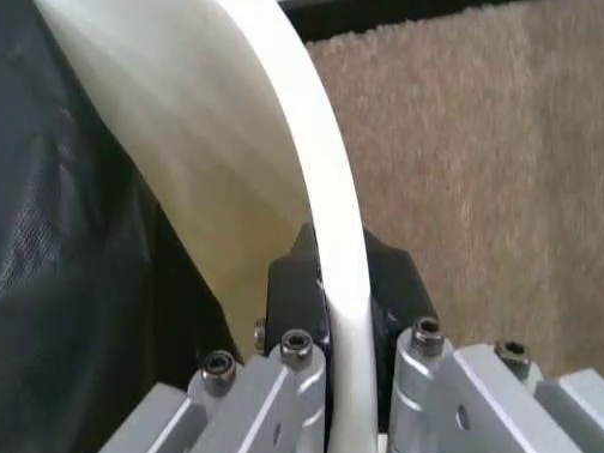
Q: Estimate the distance that separates the spot at (x=488, y=46) and the spot at (x=448, y=44).
[A] 12.2cm
[B] 6.8cm
[C] 21.9cm
[D] 3.8cm
A: [D] 3.8cm
Q: depth of the spot at (x=508, y=206)
[A] 38.0cm
[B] 19.6cm
A: [A] 38.0cm
Q: What's the depth of the spot at (x=448, y=44) in this frame?
[A] 67.0cm
[B] 41.4cm
A: [B] 41.4cm
Q: What's the spatial distance between the spot at (x=495, y=30) and the spot at (x=501, y=103)?
[A] 11.4cm
[B] 5.8cm
A: [B] 5.8cm
Q: In the actual world, the spot at (x=508, y=206) is how far from the spot at (x=300, y=361)?
[A] 21.7cm
[B] 59.4cm
[C] 35.9cm
A: [C] 35.9cm
Q: What depth does the camera see the spot at (x=501, y=103) at?
[A] 70.0cm
[B] 39.3cm
[C] 124.6cm
A: [B] 39.3cm
Q: I'd like the distance from the camera to the spot at (x=300, y=361).
[A] 3.6cm
[B] 2.4cm
[C] 5.5cm
[D] 8.4cm
A: [D] 8.4cm
Q: Estimate how far from the lens the spot at (x=488, y=46) is.
[A] 76.2cm
[B] 40.3cm
A: [B] 40.3cm
